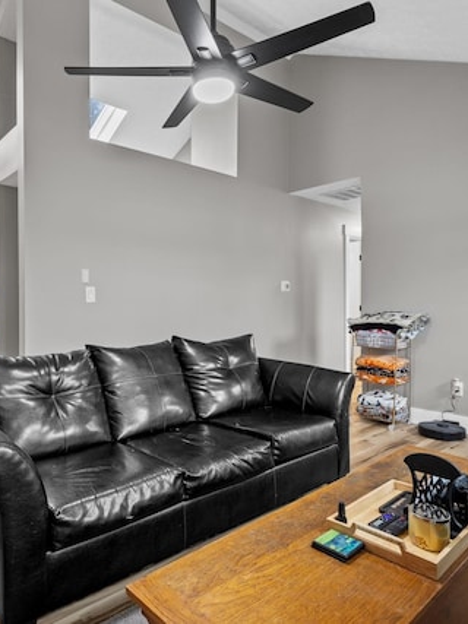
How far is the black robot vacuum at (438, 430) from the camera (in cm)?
364.1
